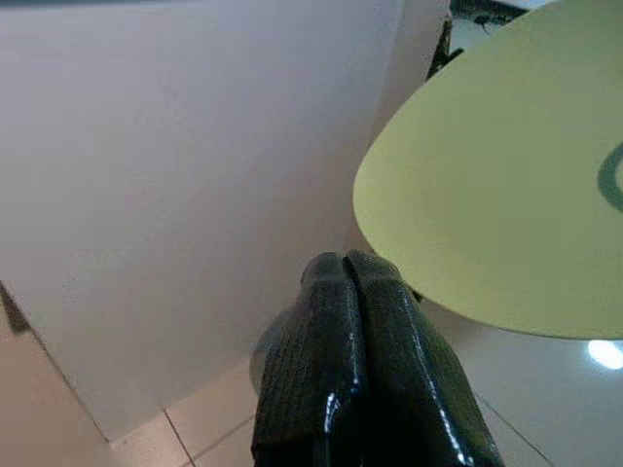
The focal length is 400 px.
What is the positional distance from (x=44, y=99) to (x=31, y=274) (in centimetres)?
21.0

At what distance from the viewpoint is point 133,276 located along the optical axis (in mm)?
544

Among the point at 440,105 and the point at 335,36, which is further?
the point at 335,36

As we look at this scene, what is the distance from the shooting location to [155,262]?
1.811 feet

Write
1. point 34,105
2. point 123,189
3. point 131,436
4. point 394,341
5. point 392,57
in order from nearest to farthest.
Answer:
point 394,341, point 34,105, point 123,189, point 392,57, point 131,436

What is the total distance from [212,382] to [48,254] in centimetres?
52.2

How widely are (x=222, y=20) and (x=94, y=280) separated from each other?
35.0 centimetres

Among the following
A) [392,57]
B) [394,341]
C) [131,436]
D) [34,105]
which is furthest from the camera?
[131,436]

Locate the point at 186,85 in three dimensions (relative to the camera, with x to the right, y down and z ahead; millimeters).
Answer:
(-136, -158, 417)

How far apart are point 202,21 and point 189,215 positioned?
246 millimetres

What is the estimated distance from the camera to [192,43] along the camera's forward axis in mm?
392

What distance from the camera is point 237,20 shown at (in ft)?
1.337

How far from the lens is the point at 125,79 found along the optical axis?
14.69 inches

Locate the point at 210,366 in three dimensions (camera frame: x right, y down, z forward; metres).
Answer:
(-0.231, 0.294, 0.880)

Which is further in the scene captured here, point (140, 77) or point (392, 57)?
point (392, 57)

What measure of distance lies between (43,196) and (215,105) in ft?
0.664

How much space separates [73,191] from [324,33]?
0.344m

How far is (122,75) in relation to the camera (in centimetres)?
36.9

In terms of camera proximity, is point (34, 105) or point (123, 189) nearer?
point (34, 105)

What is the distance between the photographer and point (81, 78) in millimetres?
348

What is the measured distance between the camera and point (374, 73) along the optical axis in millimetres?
600

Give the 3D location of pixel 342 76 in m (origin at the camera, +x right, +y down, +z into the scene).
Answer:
(0.039, -0.224, 0.561)

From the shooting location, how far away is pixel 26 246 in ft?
1.373
